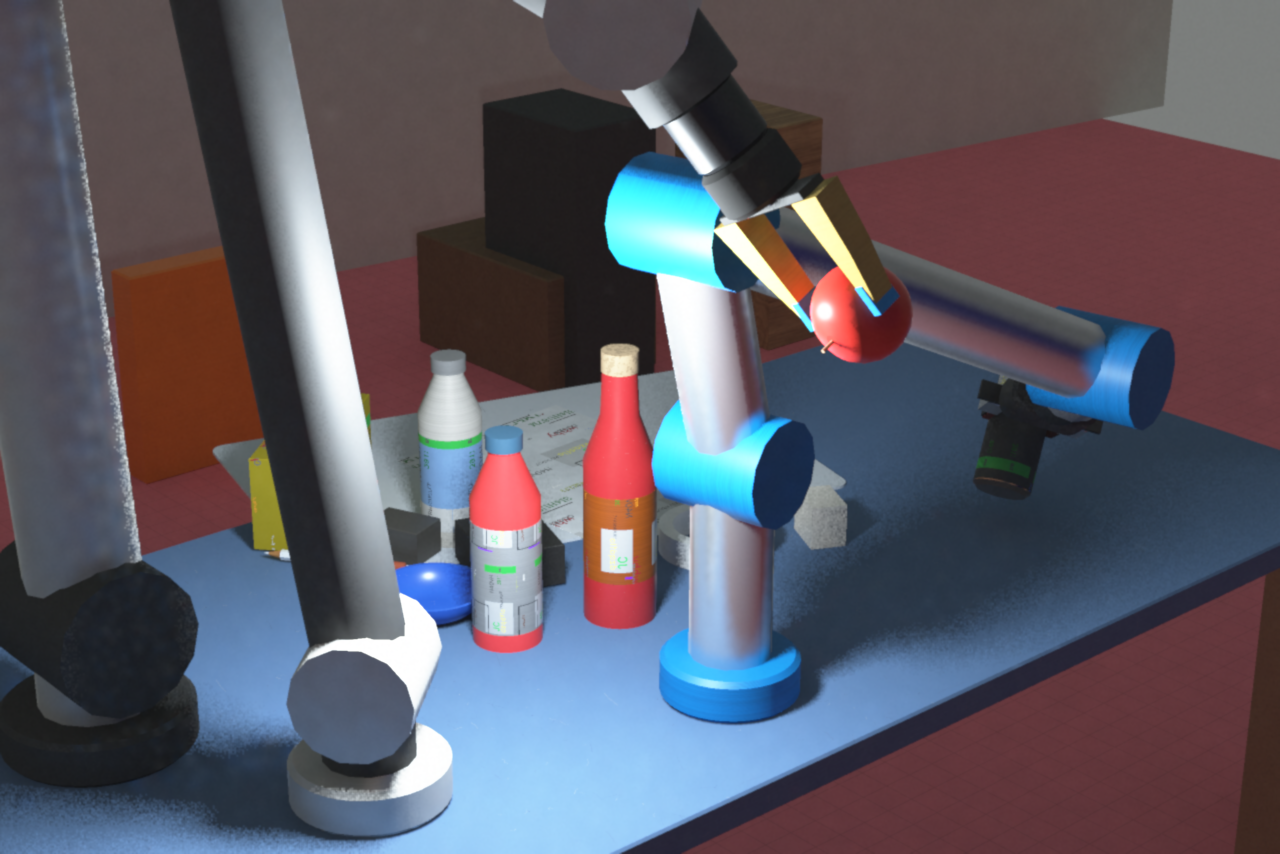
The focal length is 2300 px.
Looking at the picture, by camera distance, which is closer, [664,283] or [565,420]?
[664,283]

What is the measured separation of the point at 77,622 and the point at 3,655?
10.72 inches

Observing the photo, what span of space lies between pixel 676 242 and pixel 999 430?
599mm

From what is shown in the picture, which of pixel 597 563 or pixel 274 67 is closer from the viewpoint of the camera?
pixel 274 67

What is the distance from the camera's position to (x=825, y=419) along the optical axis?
2.318 metres

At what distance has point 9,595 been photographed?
1.645 meters

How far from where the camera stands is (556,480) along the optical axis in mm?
2161

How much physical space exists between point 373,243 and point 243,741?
4092 mm

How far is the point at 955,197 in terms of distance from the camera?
6.322 metres

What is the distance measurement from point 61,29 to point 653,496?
61.5 cm

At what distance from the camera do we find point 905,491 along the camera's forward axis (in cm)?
214.7

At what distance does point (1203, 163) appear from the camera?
6.663 m

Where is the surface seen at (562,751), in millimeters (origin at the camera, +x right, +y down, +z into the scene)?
(-57, 239, 1693)

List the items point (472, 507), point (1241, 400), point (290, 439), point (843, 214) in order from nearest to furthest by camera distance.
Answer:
point (843, 214), point (290, 439), point (472, 507), point (1241, 400)

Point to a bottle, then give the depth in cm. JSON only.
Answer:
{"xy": [448, 443], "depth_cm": 198.3}

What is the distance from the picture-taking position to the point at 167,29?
17.142ft

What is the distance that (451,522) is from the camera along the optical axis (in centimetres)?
201.0

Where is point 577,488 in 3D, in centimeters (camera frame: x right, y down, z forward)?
(-5.8, 5.7, 214.4)
